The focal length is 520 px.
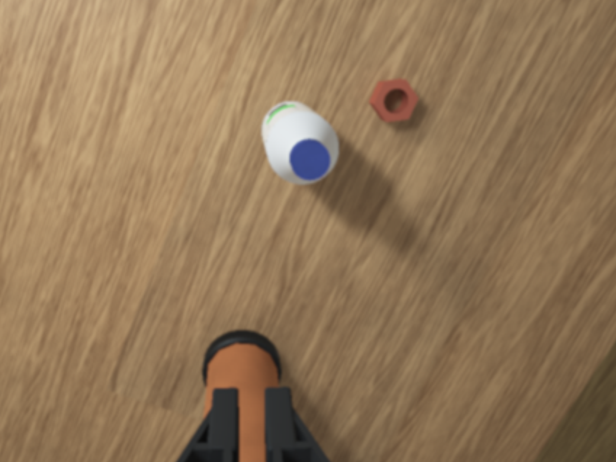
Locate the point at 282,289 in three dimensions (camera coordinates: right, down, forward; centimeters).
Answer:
(-3.1, 6.4, 58.3)

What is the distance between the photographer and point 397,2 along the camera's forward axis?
0.495 m

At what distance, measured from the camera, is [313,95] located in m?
0.515

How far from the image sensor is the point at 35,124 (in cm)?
48.9

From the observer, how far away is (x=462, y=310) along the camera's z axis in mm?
624

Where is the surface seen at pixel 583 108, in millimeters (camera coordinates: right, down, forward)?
(282, -129, 560)

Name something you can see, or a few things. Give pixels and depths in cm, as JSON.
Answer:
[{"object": "nut", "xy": [404, 105], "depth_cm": 51.8}, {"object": "bottle", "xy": [300, 143], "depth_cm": 38.3}]

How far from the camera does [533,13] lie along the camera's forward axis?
0.517 meters

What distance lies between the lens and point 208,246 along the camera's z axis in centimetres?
55.4

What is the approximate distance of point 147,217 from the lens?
53.7cm

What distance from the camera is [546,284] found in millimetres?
626
